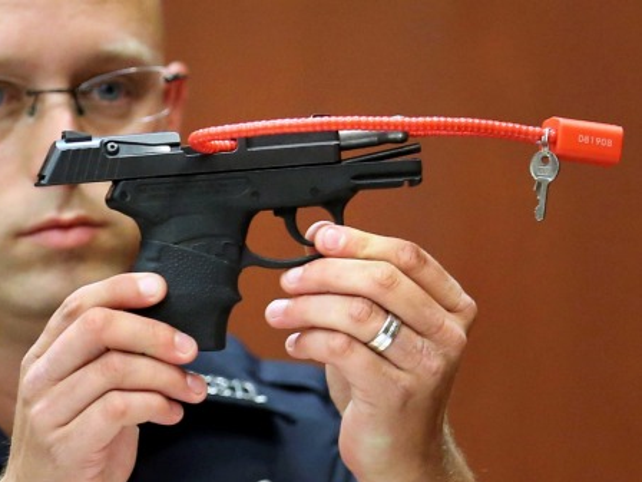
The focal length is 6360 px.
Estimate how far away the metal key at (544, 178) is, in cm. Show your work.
Edges: (554, 154), (534, 218)
Actual size: about 3.3 cm
Size in the image = sqrt((554 - 534)^2 + (218 - 154)^2) = 67 px
Distance from the camera = focal length * actual size / size in the image = 6360 * 3.3 / 67 = 313.3 cm
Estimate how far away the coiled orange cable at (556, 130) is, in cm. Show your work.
Edges: (198, 130), (622, 141)
Actual size: about 20.6 cm
Size in the image = sqrt((622 - 198)^2 + (141 - 130)^2) = 424 px
Distance from the camera = focal length * actual size / size in the image = 6360 * 20.6 / 424 = 309.0 cm
